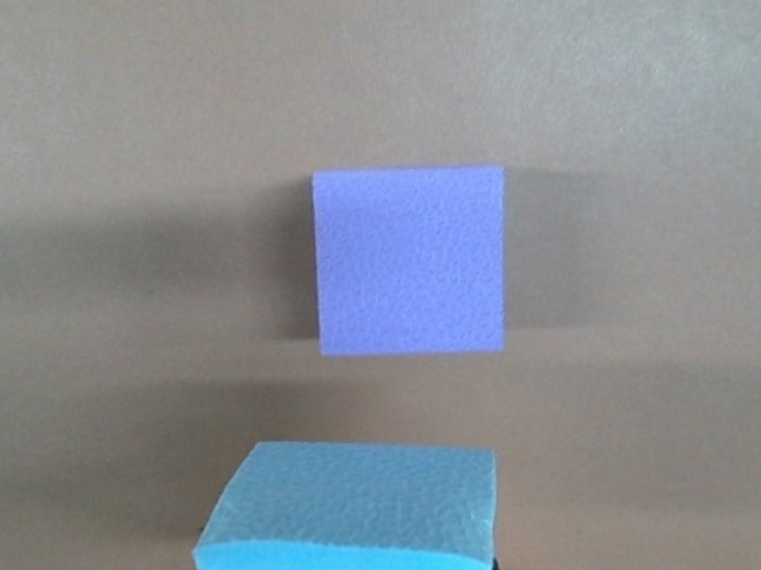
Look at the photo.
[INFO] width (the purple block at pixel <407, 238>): 0.06 metres
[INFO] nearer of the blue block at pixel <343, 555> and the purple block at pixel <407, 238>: the blue block
